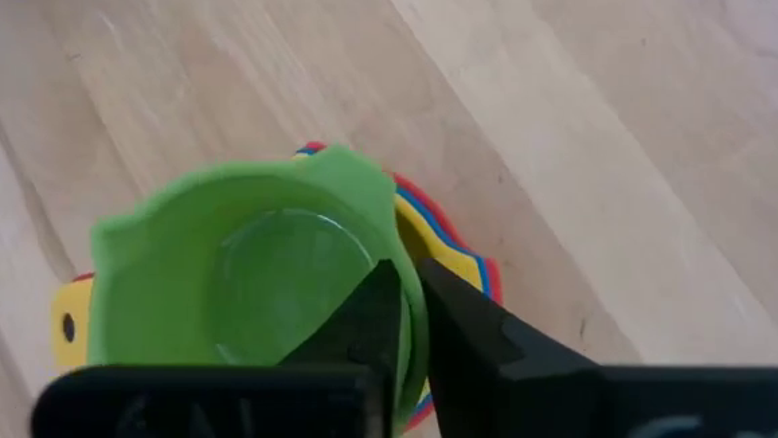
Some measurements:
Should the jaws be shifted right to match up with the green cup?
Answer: nope
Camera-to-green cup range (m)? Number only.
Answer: 0.124
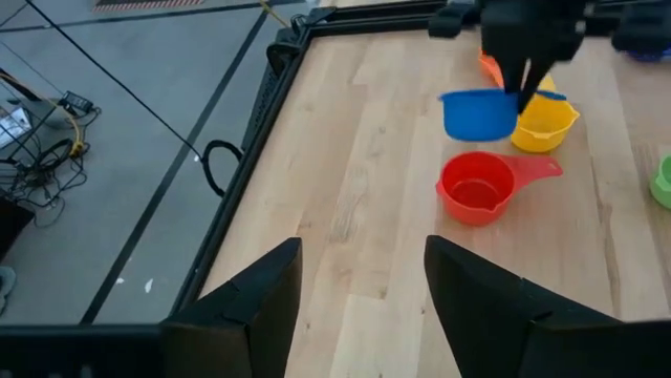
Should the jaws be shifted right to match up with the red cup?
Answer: yep
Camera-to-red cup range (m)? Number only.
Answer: 0.448
